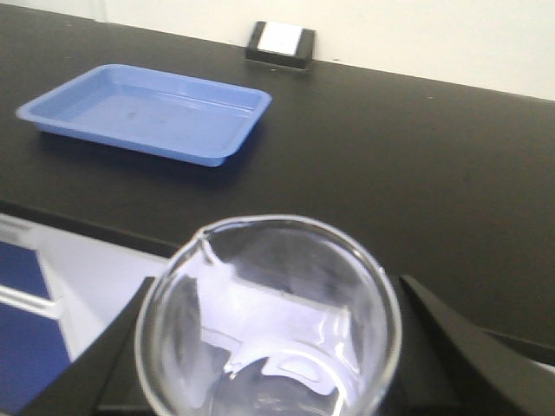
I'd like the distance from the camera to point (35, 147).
Approx. 609 mm

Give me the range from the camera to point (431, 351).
Approx. 92 mm

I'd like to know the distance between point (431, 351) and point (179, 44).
Approx. 1084 mm

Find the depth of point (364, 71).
Approx. 1018 mm

